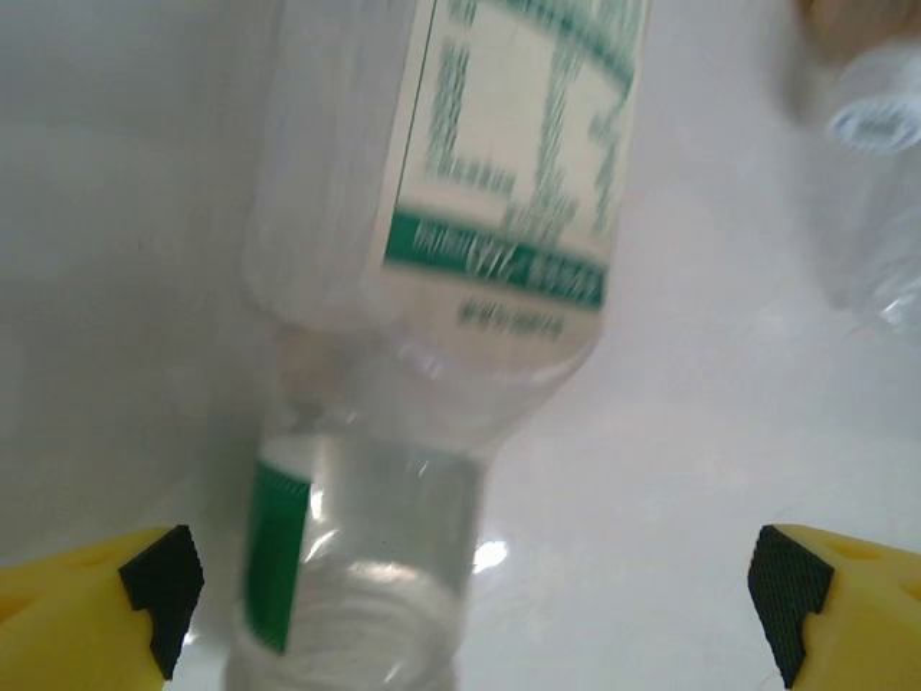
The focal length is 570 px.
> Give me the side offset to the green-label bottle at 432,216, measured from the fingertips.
Something like 5 mm to the left.
